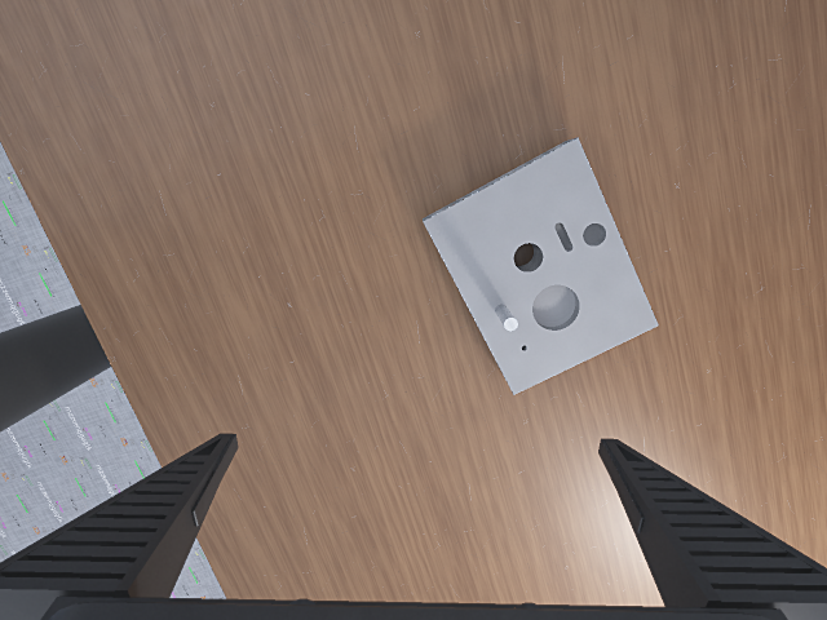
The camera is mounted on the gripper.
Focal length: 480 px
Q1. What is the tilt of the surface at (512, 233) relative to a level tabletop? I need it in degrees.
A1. 0 deg

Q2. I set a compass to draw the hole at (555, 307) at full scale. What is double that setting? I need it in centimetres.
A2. 3 cm

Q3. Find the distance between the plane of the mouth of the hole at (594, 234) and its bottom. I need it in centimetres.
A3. 1 cm

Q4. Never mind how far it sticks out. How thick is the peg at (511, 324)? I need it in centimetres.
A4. 1 cm

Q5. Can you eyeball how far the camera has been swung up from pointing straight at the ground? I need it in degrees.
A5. 14 deg

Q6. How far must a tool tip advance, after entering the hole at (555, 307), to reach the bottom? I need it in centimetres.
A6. 1 cm

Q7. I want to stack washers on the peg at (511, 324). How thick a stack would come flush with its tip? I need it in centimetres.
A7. 4 cm

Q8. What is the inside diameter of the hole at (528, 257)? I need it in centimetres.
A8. 2 cm

